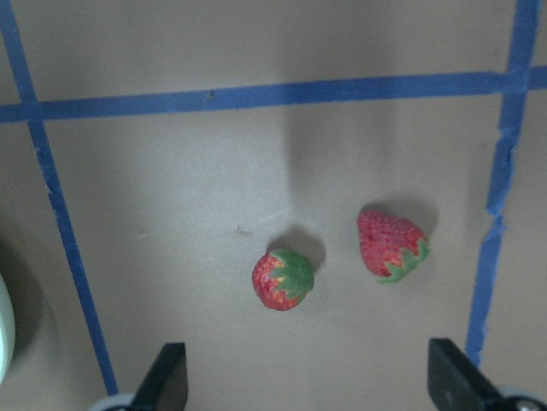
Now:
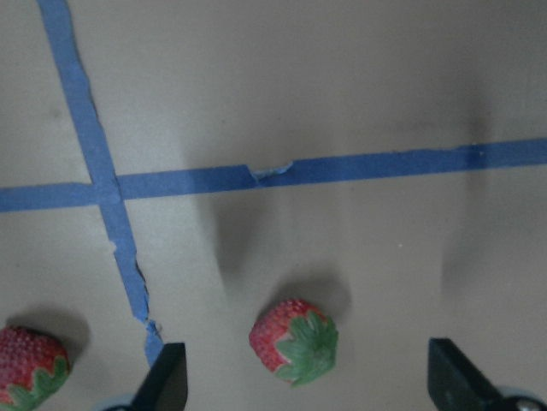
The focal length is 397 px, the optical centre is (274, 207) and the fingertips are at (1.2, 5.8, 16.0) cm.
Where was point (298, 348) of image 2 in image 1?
out of view
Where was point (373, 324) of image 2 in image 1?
out of view
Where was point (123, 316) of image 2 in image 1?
[476, 208]
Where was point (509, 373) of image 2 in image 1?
out of view
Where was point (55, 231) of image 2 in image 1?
[449, 119]
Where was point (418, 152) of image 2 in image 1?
out of view
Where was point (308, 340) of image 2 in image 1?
out of view
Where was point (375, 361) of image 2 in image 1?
out of view
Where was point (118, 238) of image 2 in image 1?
[507, 128]
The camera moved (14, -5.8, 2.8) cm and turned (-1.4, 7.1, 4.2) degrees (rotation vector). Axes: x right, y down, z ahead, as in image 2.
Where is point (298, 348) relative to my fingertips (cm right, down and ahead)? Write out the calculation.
Same point in image 1: out of view, so can't triangulate
Estimated depth ≈ 14.6 cm
Right of the camera = (x - centre x) · depth / focal length = (298 - 274) · 14.6 / 397 = 0.9 cm
Down from the camera = (y - centre y) · depth / focal length = (348 - 207) · 14.6 / 397 = 5.2 cm
Offset = (right, down, depth) - fingertips = (0.9, 5.2, 14.6) - (1.2, 5.8, 16.0) = (-0.3, -0.6, -1.4) cm
Between the fingers? yes
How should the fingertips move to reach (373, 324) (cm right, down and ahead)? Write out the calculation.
Same point in image 1: out of view, so can't triangulate
Estimated depth ≈ 17.5 cm
Right of the camera = (x - centre x) · depth / focal length = (373 - 274) · 17.5 / 397 = 4.4 cm
Down from the camera = (y - centre y) · depth / focal length = (324 - 207) · 17.5 / 397 = 5.2 cm
Offset = (right, down, depth) - fingertips = (4.4, 5.2, 17.5) - (1.2, 5.8, 16.0) = (3.2, -0.6, 1.5) cm
Between the fingers? no
